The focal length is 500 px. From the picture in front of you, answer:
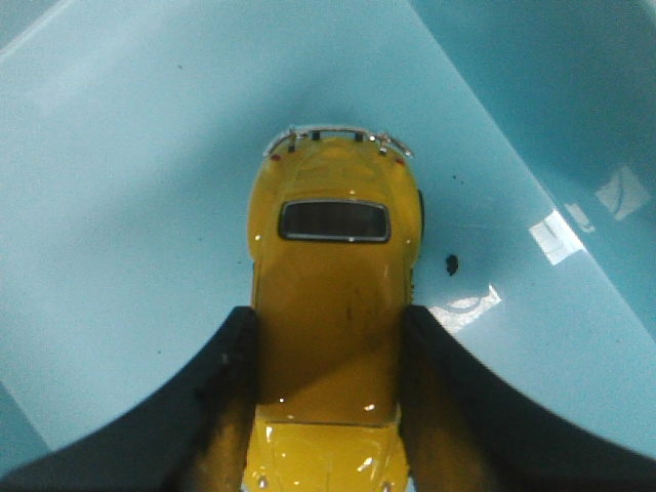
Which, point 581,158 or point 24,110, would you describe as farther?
point 24,110

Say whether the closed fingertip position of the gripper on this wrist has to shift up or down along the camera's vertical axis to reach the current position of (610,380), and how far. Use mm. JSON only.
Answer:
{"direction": "down", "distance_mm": 22}

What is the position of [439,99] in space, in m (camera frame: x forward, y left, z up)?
(0.181, -0.039, 0.045)

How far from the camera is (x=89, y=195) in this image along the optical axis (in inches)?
7.63

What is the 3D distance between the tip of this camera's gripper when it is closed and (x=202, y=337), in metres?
0.092

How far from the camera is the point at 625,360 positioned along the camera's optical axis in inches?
7.15

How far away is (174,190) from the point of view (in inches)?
7.52

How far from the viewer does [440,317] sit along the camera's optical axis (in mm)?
186

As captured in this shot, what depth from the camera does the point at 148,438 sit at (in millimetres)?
61

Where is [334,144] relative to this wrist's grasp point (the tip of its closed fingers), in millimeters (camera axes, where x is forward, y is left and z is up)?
(10, -2, 53)

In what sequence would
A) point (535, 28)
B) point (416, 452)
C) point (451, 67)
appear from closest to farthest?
point (416, 452)
point (535, 28)
point (451, 67)

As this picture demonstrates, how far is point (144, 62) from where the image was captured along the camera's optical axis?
0.188m

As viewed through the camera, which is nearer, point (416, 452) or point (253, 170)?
point (416, 452)

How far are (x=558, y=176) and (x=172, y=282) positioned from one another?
0.475 ft

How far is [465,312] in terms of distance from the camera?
0.185 meters

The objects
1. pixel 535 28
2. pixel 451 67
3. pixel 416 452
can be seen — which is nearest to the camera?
pixel 416 452

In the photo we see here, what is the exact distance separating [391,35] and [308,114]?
4.0 cm

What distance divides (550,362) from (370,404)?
105 millimetres

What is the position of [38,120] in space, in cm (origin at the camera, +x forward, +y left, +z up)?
(19.3, 11.0, 4.0)

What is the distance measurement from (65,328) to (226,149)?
9.5 centimetres

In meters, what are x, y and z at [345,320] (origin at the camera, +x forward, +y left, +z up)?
(0.108, -0.004, -0.020)

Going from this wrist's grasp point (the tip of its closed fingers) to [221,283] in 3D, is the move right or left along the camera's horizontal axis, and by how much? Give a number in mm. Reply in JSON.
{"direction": "left", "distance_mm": 40}

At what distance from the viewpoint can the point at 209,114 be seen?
0.188 m

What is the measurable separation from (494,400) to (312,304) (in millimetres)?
44

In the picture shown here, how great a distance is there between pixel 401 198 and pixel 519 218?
0.248ft

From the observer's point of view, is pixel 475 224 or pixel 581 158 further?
pixel 475 224

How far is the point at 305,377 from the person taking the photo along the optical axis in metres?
0.107
